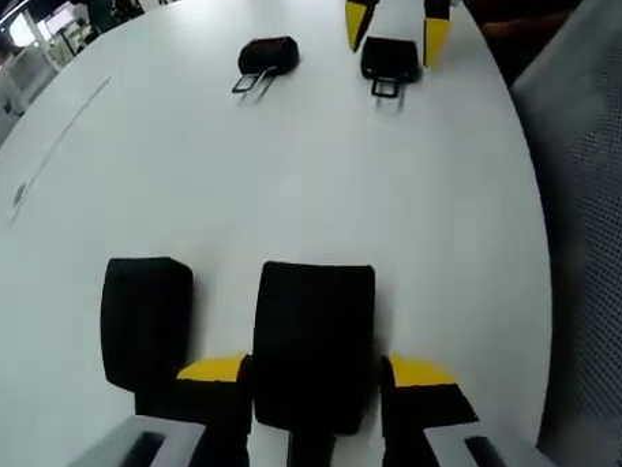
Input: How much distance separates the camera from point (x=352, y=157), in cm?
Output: 18.6 cm
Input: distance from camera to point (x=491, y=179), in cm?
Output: 16.2 cm
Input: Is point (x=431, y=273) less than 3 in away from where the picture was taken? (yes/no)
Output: no
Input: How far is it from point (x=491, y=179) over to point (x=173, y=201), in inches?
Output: 8.7 in
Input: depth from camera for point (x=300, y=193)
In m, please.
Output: 0.179 m
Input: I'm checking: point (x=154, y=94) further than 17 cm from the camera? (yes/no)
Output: yes
